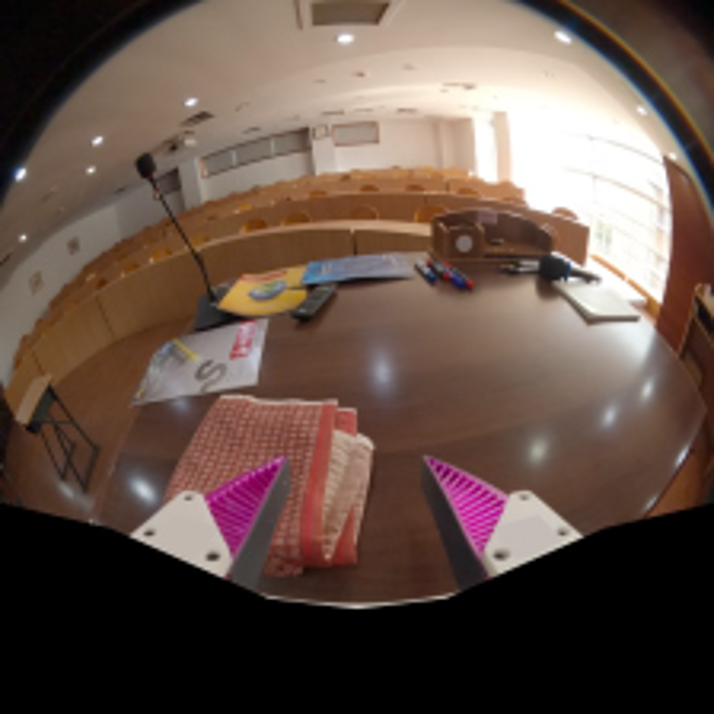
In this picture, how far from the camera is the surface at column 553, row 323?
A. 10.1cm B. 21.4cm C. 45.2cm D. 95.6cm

C. 45.2cm

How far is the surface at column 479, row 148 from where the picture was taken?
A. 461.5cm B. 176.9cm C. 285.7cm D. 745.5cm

A. 461.5cm

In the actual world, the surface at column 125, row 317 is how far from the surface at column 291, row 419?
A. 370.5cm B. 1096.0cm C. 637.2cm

A. 370.5cm

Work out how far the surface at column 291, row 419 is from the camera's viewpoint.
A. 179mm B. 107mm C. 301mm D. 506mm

C. 301mm

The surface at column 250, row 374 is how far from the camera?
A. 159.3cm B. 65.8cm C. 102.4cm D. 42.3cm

D. 42.3cm

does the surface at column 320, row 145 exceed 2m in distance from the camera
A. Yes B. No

A. Yes

